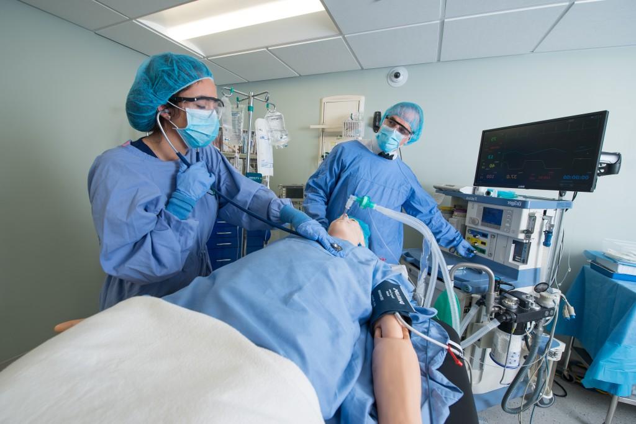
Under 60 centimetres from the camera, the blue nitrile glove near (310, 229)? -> no
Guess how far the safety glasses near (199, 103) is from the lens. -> Its depth is about 79.9 centimetres.
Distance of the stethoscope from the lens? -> Depth: 84.9 centimetres.
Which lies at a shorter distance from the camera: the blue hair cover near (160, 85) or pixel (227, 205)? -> The nearer one is the blue hair cover near (160, 85).
